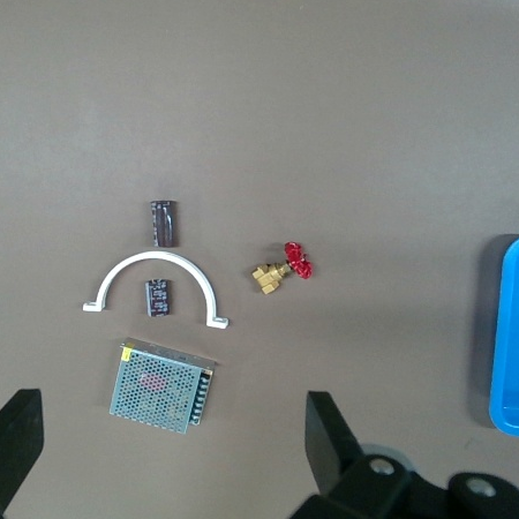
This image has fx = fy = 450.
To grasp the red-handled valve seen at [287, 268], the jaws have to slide right.
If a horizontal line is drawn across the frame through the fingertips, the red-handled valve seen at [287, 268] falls above it.
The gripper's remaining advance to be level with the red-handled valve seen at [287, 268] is 17in.
